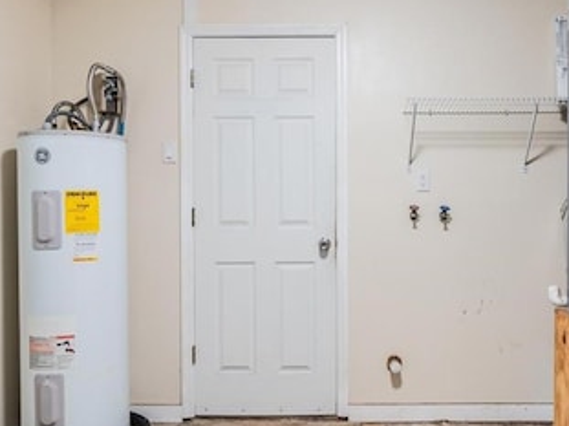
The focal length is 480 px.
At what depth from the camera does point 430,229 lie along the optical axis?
251 centimetres

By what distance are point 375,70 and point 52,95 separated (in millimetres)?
1770

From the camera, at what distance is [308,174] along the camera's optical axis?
2645mm

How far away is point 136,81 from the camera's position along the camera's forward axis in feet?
9.19

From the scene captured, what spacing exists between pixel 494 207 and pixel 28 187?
2.21 m

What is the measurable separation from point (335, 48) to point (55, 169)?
147cm

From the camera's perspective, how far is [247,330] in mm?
2713

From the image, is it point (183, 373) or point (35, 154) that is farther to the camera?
point (183, 373)

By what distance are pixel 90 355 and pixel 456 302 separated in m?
1.79

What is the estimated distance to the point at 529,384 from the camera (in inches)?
94.5

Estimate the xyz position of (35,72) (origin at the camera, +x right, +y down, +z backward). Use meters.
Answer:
(-1.25, -0.73, -2.77)

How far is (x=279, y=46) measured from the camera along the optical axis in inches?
105

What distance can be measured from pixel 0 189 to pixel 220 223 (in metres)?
1.01

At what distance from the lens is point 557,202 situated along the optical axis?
2375 mm

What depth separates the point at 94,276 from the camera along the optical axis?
2289mm

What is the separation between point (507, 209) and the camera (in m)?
2.43

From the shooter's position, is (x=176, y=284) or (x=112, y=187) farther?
(x=176, y=284)

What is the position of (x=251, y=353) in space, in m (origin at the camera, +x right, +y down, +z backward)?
(-0.15, 0.78, -2.71)

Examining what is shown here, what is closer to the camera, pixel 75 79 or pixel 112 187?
pixel 112 187

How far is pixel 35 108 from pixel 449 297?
2.40 meters

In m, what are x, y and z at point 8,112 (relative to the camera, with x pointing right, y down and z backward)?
(-1.28, -0.48, -2.59)
